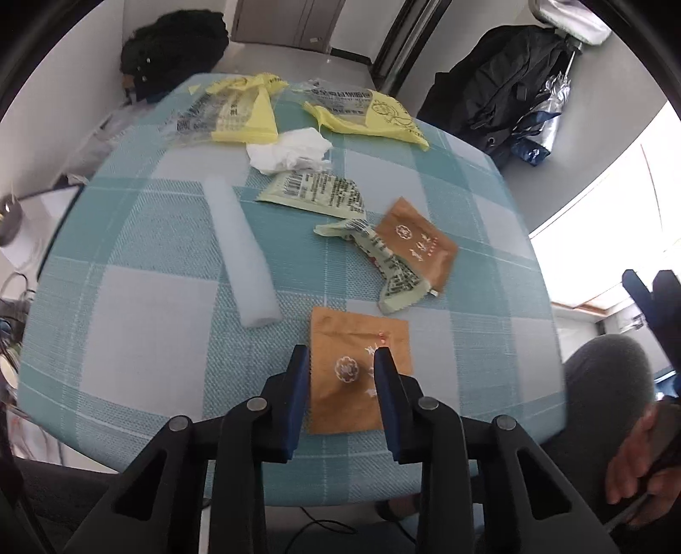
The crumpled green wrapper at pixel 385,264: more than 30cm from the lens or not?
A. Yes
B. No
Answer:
B. No
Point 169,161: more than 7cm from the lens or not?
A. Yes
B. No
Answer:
A. Yes
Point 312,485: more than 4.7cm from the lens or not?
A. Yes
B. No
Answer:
A. Yes
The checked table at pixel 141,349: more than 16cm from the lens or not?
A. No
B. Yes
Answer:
A. No
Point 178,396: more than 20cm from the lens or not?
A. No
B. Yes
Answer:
A. No
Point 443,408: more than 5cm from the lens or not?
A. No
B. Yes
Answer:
B. Yes
